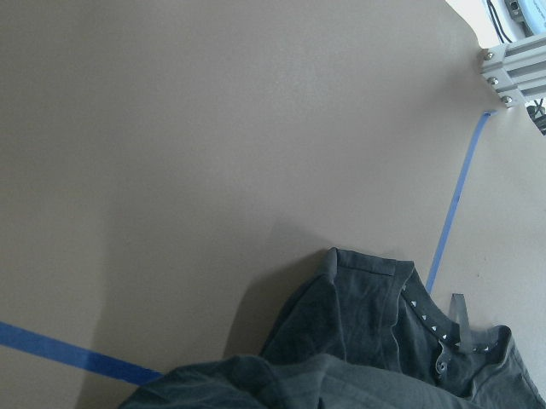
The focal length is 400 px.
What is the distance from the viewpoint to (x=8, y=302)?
0.19 m

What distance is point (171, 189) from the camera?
0.780ft

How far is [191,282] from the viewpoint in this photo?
0.797 feet

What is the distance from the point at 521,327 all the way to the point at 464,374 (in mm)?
123

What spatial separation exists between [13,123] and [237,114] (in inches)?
4.97

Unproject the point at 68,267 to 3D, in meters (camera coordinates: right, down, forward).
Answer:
(-0.107, 0.032, 0.207)

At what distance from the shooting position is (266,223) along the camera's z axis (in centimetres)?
27.2

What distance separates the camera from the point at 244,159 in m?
0.27

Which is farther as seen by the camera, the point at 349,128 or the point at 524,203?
the point at 524,203

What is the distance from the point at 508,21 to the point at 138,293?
2.380ft

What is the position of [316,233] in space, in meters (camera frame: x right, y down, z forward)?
(0.032, 0.020, 0.296)

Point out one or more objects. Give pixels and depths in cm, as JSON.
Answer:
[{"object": "collar", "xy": [435, 331], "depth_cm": 37.3}]

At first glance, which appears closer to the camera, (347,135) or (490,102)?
(347,135)

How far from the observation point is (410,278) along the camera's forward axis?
1.152 ft

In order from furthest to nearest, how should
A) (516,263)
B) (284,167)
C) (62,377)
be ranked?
1. (516,263)
2. (284,167)
3. (62,377)

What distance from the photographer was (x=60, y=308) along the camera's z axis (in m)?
0.20

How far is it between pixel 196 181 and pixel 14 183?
0.10 meters

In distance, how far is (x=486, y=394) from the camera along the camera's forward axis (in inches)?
16.36
